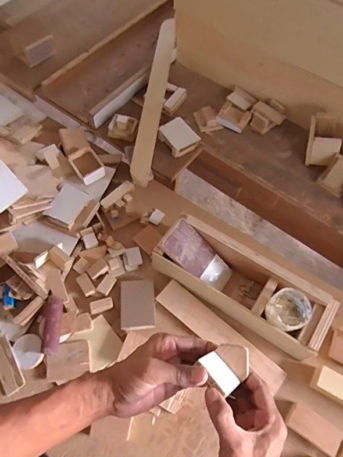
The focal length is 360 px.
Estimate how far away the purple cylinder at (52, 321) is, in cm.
64.0
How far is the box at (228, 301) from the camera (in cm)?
65.8
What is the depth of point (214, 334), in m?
0.646
